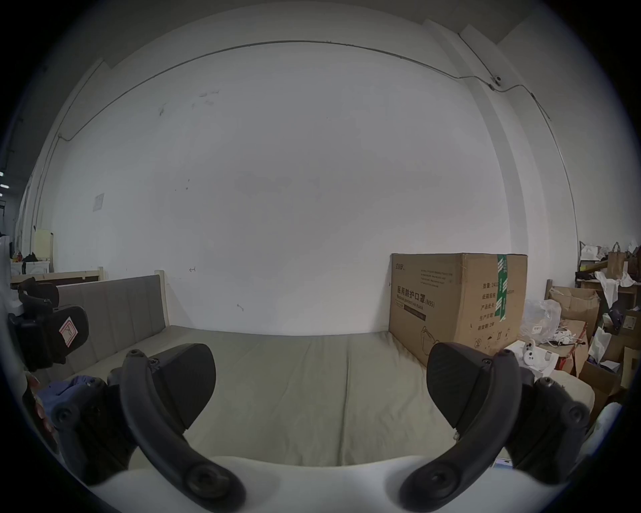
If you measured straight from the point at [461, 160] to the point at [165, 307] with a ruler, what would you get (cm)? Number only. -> 245.9
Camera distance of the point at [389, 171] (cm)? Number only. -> 110.6
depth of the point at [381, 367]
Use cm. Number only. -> 69.1
